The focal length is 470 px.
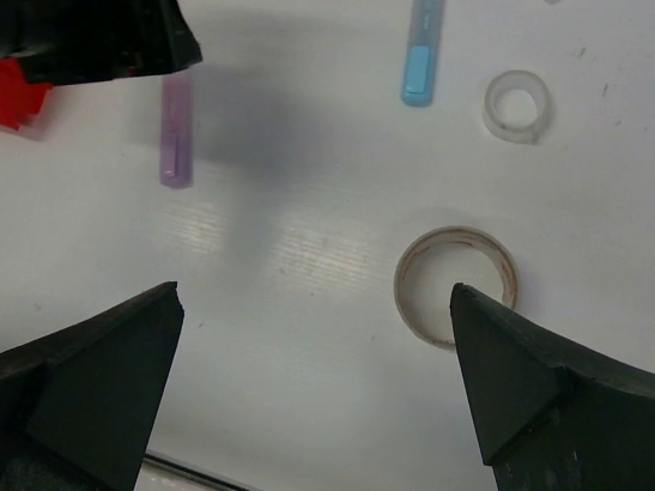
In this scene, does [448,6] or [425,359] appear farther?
[448,6]

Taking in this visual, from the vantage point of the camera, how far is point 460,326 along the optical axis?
5.46 inches

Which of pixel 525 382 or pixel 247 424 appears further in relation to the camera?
pixel 247 424

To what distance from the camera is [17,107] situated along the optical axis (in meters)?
0.431

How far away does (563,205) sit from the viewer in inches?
13.92

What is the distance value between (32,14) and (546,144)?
349 millimetres

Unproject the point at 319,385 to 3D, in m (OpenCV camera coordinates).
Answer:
(-0.007, 0.109, 0.371)

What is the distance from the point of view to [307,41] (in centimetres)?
41.7

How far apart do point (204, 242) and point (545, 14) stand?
1.127 ft

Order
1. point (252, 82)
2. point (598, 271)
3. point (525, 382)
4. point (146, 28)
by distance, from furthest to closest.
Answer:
point (252, 82) → point (598, 271) → point (146, 28) → point (525, 382)

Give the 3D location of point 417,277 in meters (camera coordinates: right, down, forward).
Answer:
(0.070, 0.024, 0.365)

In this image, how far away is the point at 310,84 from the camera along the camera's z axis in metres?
0.410

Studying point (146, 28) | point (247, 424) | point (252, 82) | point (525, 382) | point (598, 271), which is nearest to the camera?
point (525, 382)

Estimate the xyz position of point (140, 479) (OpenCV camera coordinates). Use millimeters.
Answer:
(-151, 189, 383)

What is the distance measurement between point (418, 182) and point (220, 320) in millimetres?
198

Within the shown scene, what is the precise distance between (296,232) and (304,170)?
0.177ft

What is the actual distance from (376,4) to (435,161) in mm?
155

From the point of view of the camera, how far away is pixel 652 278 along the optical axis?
33.4 cm

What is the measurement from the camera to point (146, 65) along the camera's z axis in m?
0.301

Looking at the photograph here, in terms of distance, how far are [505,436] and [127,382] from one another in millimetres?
87

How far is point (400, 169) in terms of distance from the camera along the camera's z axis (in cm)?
38.3

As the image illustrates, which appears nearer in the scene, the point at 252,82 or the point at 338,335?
the point at 338,335

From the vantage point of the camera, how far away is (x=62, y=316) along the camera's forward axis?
42.4 centimetres
